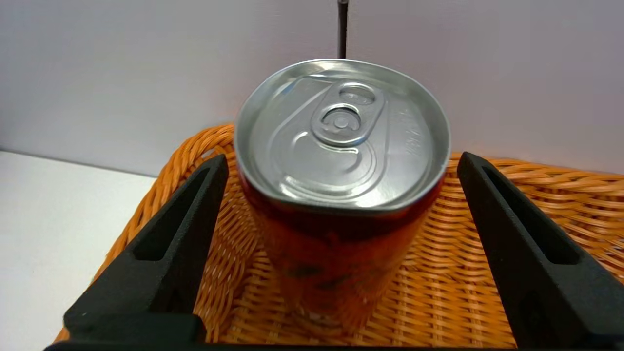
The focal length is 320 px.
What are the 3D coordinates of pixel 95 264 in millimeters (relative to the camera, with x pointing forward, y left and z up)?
(235, 164, -65)

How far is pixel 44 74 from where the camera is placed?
0.20 m

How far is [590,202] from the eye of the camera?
158mm

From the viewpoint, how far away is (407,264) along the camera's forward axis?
0.681 feet

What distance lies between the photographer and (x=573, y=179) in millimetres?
158

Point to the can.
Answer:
[341, 161]

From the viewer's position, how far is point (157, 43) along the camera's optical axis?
16.0 centimetres

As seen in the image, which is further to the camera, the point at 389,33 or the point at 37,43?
the point at 37,43

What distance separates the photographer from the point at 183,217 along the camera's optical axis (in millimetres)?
88

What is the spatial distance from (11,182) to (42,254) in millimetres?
95

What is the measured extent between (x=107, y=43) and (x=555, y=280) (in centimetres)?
21.2

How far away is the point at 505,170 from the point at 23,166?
1.293 ft

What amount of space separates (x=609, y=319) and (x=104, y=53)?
0.23m

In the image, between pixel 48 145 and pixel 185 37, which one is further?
pixel 48 145

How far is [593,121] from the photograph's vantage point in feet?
0.47

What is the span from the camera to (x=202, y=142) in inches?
7.29

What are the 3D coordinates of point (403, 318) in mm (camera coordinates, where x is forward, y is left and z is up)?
(193, -54, -86)

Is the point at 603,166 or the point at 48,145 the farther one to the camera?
the point at 48,145
